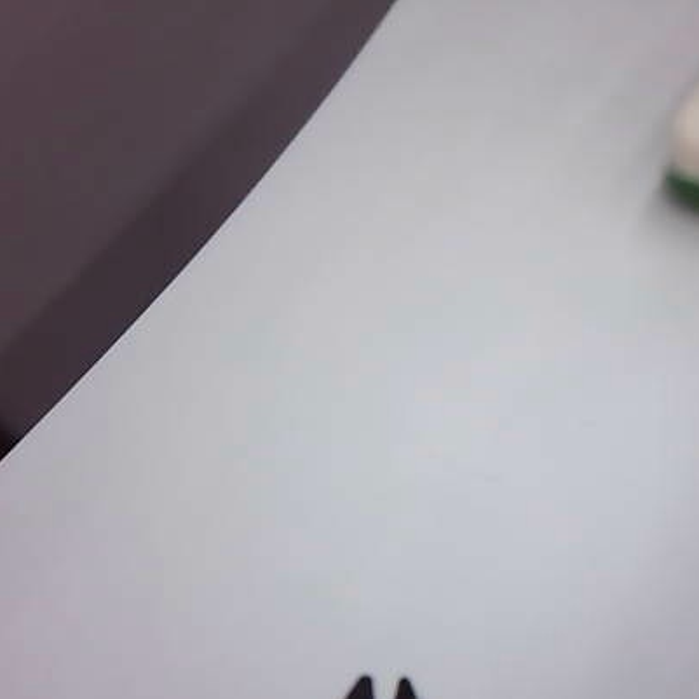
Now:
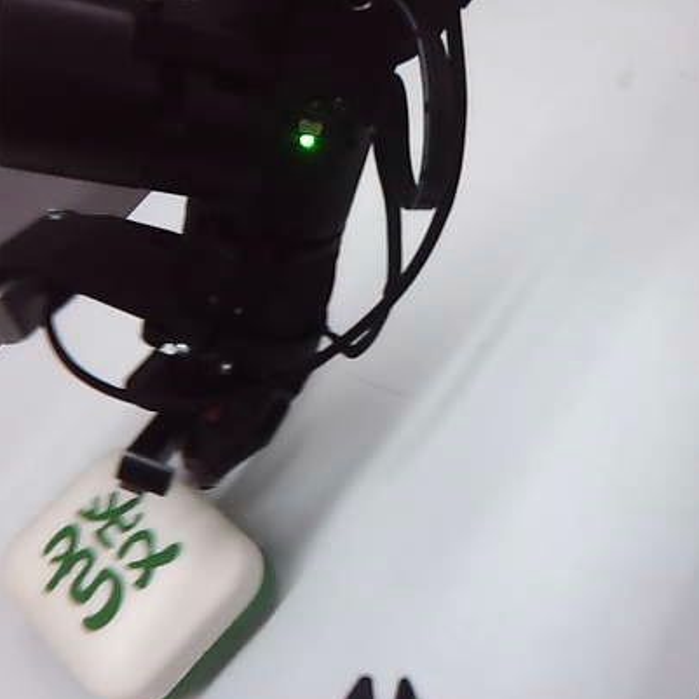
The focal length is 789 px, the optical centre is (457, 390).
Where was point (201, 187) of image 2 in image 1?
moved
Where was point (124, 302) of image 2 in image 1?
moved
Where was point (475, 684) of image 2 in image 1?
out of view
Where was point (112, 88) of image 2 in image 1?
moved
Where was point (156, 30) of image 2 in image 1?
moved
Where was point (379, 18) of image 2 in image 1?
moved
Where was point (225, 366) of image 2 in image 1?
moved
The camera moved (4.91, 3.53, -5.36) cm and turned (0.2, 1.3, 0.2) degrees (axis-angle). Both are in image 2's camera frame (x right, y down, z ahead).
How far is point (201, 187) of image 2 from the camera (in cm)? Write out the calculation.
Match in image 1: it moved, so can't triangulate
Estimated depth ~ 22.6 cm
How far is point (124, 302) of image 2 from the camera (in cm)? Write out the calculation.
Match in image 1: it moved, so can't triangulate
Estimated depth ~ 28.6 cm
